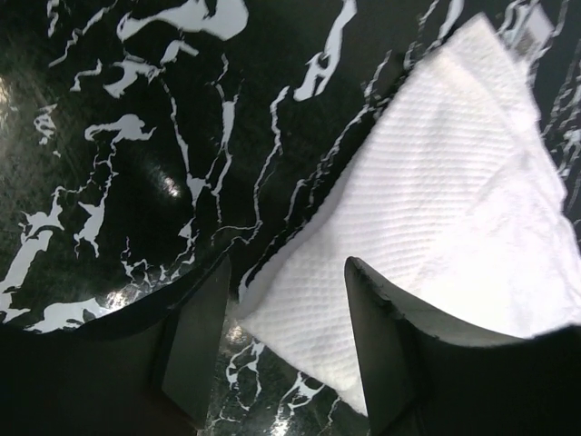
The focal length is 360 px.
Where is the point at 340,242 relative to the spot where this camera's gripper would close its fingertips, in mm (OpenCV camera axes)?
(25, -9, 19)

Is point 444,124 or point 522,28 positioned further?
point 522,28

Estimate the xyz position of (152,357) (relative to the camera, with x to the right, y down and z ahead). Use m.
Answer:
(-0.027, 0.027, 0.070)

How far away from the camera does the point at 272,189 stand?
16.9 cm

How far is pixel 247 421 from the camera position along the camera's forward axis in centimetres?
20.5

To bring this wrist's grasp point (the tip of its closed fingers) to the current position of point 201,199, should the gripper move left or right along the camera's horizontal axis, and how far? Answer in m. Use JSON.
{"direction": "left", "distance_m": 0.037}

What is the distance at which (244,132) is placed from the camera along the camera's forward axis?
15.4 centimetres

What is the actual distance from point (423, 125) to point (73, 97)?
15.6 cm

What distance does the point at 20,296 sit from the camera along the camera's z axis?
0.131m

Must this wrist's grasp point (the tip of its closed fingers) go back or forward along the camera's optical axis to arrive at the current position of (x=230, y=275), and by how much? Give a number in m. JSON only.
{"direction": "forward", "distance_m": 0.019}

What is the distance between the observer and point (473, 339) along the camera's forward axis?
0.067 m

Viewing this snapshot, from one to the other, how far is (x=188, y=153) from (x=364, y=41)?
3.95 inches

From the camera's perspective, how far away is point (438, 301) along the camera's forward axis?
21.7 centimetres

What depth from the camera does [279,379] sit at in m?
0.207

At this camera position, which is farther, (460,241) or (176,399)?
(460,241)

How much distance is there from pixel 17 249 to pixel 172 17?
0.101 m

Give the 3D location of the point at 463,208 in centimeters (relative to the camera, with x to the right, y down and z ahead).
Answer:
(10.0, -0.8, 20.6)

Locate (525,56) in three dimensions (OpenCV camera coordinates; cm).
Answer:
(15.3, -10.8, 22.9)

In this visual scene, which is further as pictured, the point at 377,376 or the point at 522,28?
the point at 522,28

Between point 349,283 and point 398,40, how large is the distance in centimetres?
12.6

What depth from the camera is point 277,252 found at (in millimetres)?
180

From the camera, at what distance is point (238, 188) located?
16.0 centimetres

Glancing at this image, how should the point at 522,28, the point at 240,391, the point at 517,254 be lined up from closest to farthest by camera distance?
the point at 240,391 < the point at 522,28 < the point at 517,254

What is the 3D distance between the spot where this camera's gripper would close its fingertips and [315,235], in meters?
0.023

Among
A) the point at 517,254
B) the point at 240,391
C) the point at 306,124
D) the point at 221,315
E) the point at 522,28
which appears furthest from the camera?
the point at 517,254

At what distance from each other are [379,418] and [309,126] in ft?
0.405

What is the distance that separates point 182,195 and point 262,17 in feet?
0.264
